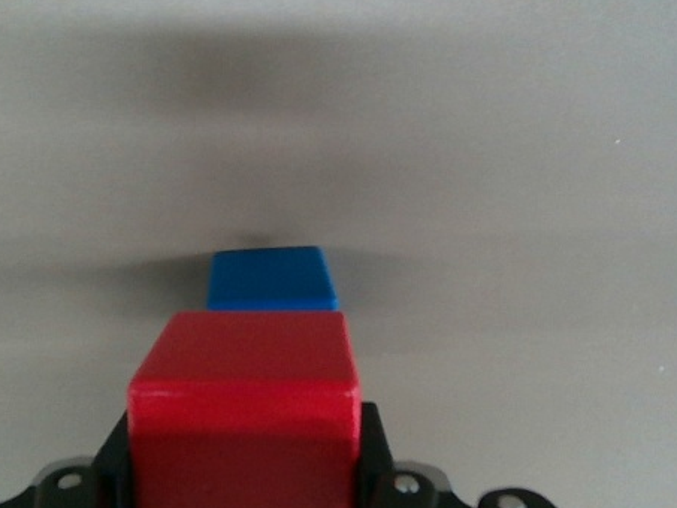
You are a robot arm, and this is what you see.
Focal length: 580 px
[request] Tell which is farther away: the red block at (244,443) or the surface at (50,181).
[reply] the surface at (50,181)
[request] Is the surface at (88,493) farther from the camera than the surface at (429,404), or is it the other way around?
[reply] the surface at (429,404)
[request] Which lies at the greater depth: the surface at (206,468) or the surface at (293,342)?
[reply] the surface at (293,342)
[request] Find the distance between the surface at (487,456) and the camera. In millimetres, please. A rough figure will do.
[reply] 326 millimetres
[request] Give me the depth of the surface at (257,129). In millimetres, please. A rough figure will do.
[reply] 234 millimetres
